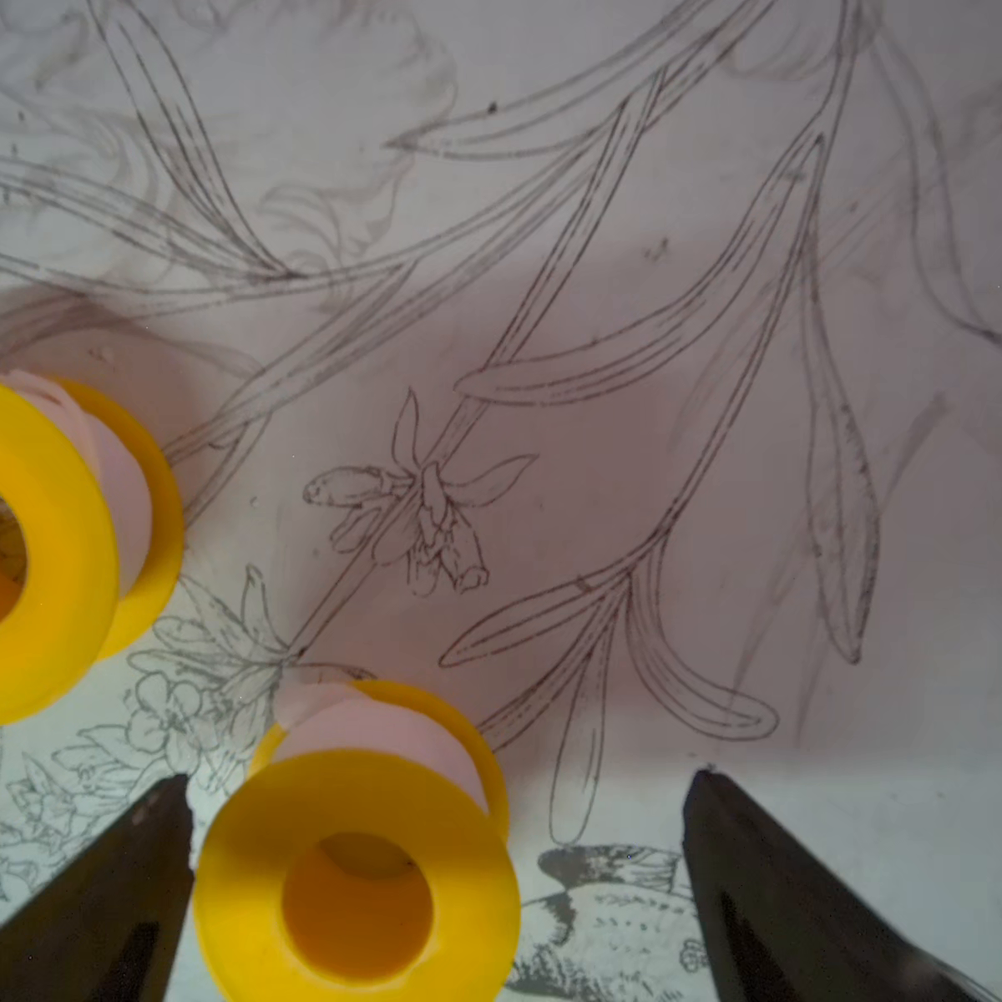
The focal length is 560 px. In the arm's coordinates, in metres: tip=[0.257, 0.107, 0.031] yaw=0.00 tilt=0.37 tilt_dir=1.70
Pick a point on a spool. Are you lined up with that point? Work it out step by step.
Spool: at (355, 895)
Going straight down, the gripper lands at: (442, 813)
Offset right in the image: about -0.016 m
Offset up in the image: about -0.017 m
Image right, in the arm's axes = (cos(yaw), sin(yaw)) = (cos(0.00), sin(0.00)) = (1.000, 0.000)
Image up, in the arm's axes = (-sin(yaw), cos(yaw)) = (0.000, 1.000)
Move = offset right * image right + offset up * image up = -0.016 * (1.000, 0.000) + (-0.017) * (0.000, 1.000) = (-0.016, -0.017) m
New position = tip + move = (0.257, 0.107) + (-0.016, -0.017) = (0.241, 0.090) m
Length of the move = sqrt((-0.016)^2 + (-0.017)^2) = 0.023 m
Lined up (within 0.02 m)? 0.023 >= 0.02, so no
